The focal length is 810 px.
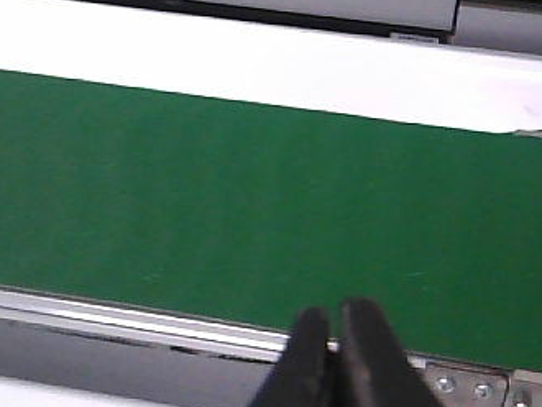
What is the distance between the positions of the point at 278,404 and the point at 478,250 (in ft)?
0.980

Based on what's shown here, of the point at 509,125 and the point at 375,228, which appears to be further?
the point at 509,125

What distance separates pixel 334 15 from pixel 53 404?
1.156ft

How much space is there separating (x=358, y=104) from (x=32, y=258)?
262mm

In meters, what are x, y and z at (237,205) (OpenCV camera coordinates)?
(-0.016, 0.001, 0.395)

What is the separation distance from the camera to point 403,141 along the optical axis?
42.4cm

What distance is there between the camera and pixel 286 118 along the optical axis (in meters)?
0.439

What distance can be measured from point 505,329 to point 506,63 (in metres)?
0.300

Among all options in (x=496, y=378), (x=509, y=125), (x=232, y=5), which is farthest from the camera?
(x=232, y=5)

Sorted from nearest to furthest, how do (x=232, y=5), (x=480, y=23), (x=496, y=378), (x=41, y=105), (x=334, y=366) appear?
1. (x=334, y=366)
2. (x=496, y=378)
3. (x=41, y=105)
4. (x=480, y=23)
5. (x=232, y=5)

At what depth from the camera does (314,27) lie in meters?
0.625

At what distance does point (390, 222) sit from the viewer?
384mm

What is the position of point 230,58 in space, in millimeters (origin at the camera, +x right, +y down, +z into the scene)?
(-30, -108, 598)

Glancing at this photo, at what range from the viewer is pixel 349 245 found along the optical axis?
37.5 cm

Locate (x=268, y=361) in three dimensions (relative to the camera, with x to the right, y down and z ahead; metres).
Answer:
(-0.001, 0.067, 0.352)

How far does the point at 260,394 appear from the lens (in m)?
0.090

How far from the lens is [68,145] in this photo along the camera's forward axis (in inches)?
16.86

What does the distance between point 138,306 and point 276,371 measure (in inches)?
10.59

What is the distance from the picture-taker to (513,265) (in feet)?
1.189

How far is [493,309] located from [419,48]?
0.302m

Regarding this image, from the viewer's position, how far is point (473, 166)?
16.10 inches

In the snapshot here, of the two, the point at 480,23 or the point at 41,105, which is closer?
the point at 41,105

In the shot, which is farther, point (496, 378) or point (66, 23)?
point (66, 23)
